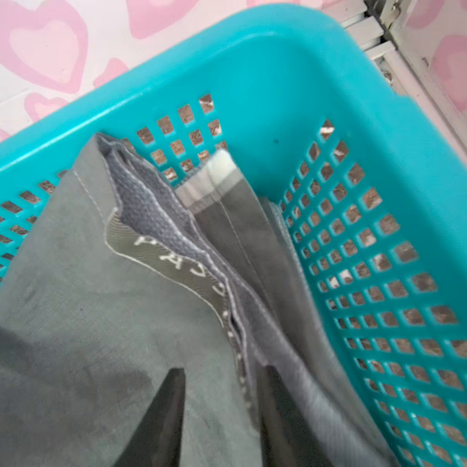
Exercise: find the lateral displacement from the fingertips to the teal basket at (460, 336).
=> 7.5 cm to the right
In this wrist-cam shot, is the grey cloth at (34, 390) on the left or the right side of the fingers?
=> left
Please estimate how far the grey cloth at (34, 390) lies ahead of the gripper tips along its pointing axis.
=> roughly 3.8 cm
